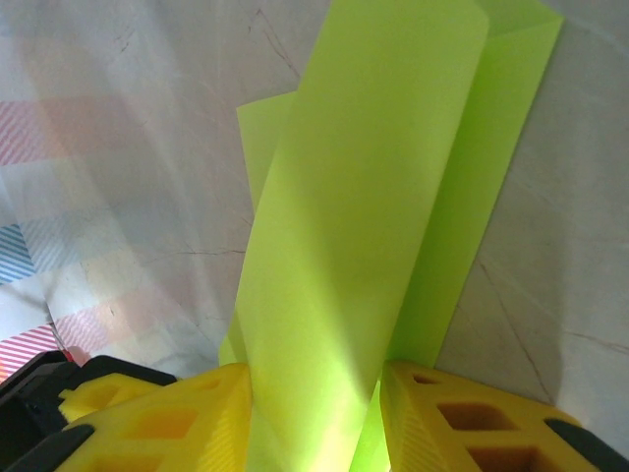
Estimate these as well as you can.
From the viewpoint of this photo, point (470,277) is 0.071 metres away.
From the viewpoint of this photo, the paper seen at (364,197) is 0.075 metres away.
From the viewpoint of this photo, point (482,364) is 0.074 metres away.
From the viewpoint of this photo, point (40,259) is 0.479 metres away.
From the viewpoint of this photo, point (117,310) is 0.270 metres away.
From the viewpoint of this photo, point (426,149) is 0.066 metres away.
